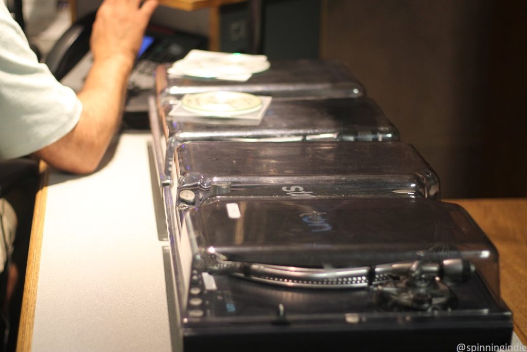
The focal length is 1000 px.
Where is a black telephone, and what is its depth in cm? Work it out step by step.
Pixel: (141, 74)
Opposite edges: (45, 61), (205, 48)
Apparent span = sqrt((205 - 45)^2 + (61 - 48)^2) = 161 px
Real span ≈ 29.7 cm
Depth = focal length * real span / apparent span = 1000 * 29.7 / 161 = 184.5 cm
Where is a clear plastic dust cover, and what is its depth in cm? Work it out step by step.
Pixel: (302, 171)
Opposite edges: (175, 169), (435, 173)
Apparent span = sqrt((435 - 175)^2 + (173 - 169)^2) = 260 px
Real span ≈ 32.4 cm
Depth = focal length * real span / apparent span = 1000 * 32.4 / 260 = 124.6 cm
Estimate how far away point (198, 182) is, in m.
1.227
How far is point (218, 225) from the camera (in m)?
1.122
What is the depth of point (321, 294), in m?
1.089
